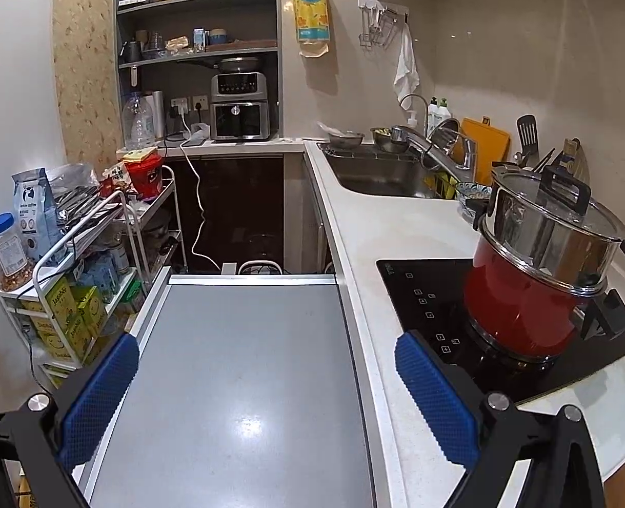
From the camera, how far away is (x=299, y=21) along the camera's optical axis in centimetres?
103.1

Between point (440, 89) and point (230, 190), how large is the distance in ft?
3.695

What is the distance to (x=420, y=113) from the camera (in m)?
1.325

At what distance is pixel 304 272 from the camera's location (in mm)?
1743

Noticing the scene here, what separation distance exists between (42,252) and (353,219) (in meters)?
0.740

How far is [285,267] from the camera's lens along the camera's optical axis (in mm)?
1735

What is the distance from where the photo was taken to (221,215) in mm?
1557

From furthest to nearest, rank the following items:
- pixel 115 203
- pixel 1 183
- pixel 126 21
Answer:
pixel 126 21 → pixel 115 203 → pixel 1 183

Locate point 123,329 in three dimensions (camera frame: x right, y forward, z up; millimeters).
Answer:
(-653, 942, -269)

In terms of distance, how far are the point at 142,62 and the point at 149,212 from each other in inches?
28.83

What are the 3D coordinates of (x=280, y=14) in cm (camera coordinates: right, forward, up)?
(-10.0, 106.8, 102.3)

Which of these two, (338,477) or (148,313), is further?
(148,313)

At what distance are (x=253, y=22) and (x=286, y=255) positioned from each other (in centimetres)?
123.2

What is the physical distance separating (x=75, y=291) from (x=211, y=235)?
93.3 centimetres

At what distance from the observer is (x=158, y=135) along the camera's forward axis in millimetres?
1360

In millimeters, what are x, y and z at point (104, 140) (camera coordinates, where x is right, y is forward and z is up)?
(-895, 1100, 504)

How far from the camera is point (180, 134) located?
1442 millimetres

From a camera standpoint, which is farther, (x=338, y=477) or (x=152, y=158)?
(x=152, y=158)

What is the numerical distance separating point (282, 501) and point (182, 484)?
0.404 ft

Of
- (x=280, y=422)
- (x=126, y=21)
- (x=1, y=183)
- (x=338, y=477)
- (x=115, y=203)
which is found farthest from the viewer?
(x=126, y=21)

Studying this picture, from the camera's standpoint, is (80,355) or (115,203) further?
(115,203)

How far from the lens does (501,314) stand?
1.086 ft

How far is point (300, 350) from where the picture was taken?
500 mm
